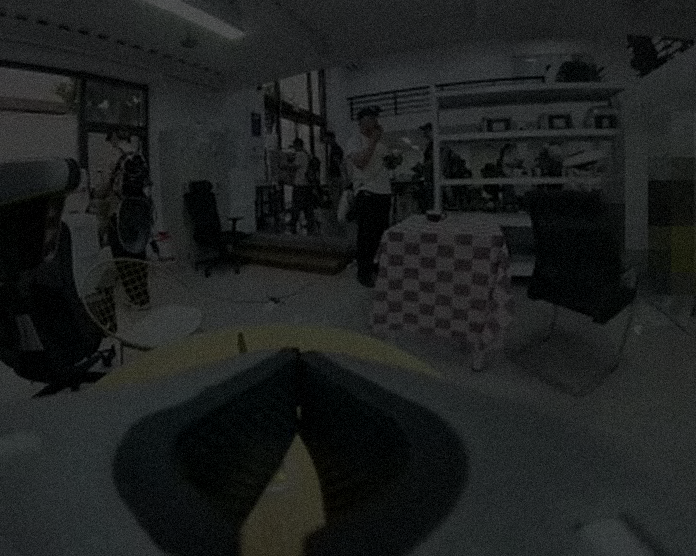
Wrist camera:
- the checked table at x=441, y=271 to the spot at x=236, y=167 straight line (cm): 454
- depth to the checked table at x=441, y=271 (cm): 156
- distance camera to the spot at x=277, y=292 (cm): 296
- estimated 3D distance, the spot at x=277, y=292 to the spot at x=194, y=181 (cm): 216
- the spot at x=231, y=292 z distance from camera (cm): 296
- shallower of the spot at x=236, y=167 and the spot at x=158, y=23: spot at x=158, y=23
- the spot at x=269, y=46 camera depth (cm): 303
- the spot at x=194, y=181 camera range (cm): 357
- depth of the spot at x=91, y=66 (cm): 207
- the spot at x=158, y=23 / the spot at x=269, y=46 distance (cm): 155
